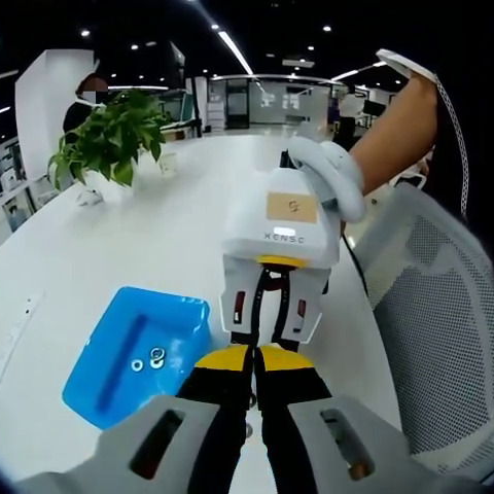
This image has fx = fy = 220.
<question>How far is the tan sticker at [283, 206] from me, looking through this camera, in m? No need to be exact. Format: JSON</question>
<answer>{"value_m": 0.11}</answer>
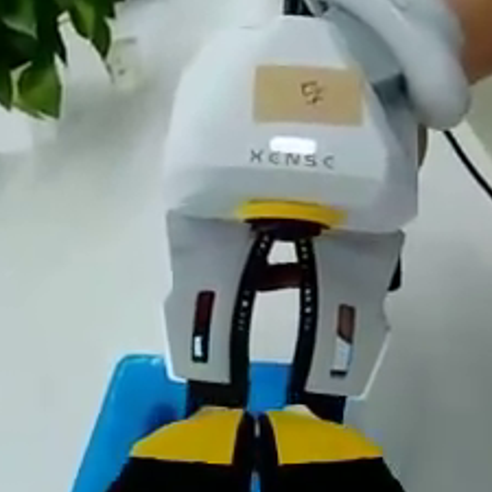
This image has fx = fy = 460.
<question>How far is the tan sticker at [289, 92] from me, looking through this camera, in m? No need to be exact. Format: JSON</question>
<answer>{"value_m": 0.11}</answer>
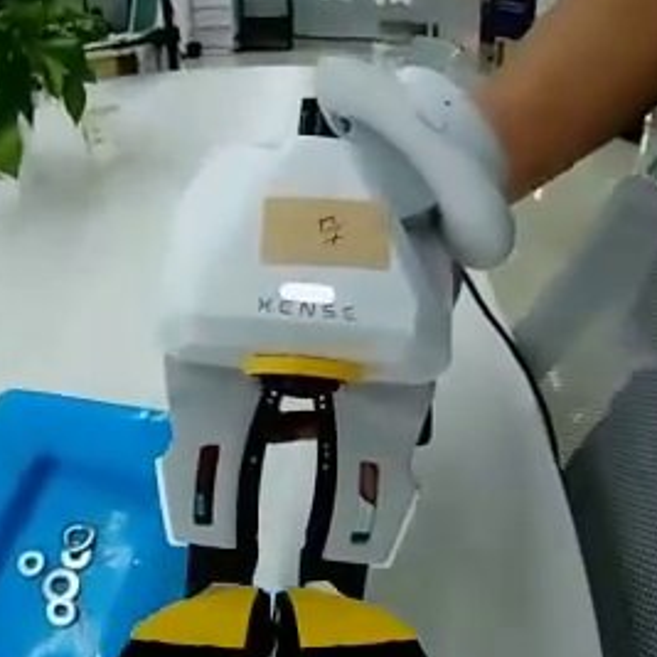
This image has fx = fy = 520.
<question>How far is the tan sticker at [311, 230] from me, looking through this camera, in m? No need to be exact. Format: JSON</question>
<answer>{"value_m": 0.10}</answer>
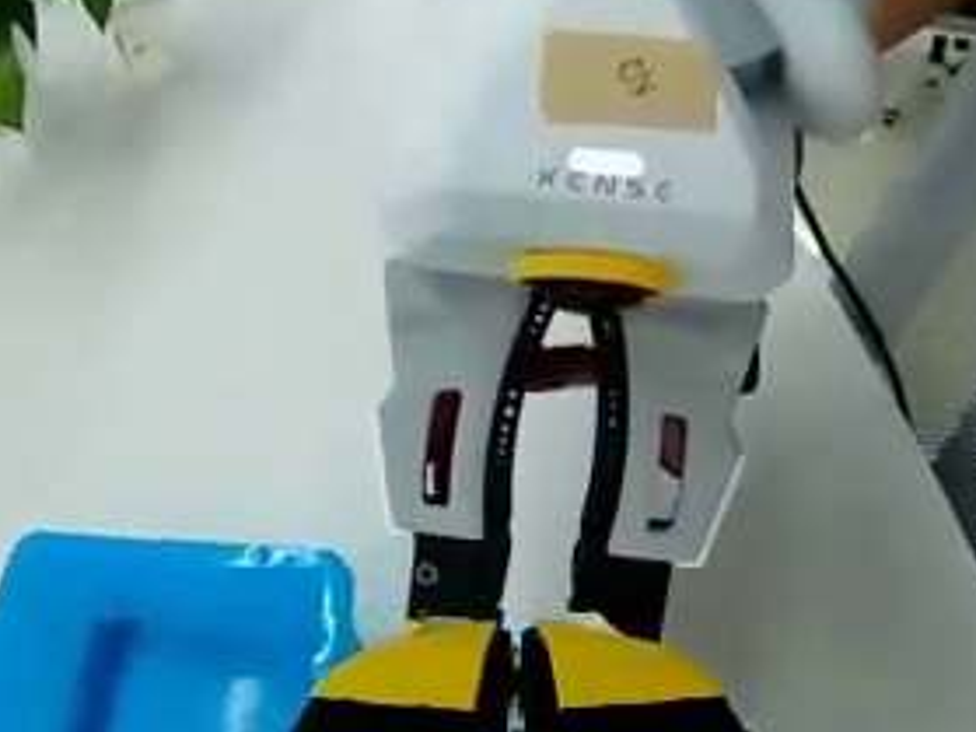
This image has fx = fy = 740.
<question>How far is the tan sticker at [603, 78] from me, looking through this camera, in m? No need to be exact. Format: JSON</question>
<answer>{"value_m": 0.10}</answer>
